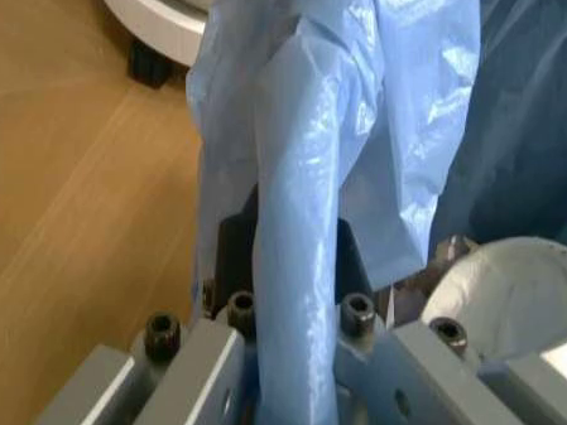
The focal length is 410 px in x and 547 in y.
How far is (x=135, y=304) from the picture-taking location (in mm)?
436

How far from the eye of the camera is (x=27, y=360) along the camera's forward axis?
15.31 inches

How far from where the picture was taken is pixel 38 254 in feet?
1.41

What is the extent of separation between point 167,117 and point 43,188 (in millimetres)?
167

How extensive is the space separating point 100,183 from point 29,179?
0.08 metres

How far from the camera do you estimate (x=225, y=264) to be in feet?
0.37

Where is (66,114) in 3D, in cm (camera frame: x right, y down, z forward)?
(-27.9, -9.5, 50.2)

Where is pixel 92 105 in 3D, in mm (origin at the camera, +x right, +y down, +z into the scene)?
(-250, -106, 518)

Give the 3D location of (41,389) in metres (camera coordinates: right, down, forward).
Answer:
(-0.238, 0.131, 0.383)

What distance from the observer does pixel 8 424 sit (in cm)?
36.6

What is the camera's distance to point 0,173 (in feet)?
1.49

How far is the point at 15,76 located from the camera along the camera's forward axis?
0.51 m

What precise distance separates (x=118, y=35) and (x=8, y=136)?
18.5cm

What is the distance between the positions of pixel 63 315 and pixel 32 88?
0.795 feet

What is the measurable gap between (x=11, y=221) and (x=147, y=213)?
0.15 meters

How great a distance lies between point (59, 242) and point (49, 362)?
0.10 m

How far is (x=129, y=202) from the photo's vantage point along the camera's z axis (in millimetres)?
479

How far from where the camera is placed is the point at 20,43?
20.75 inches
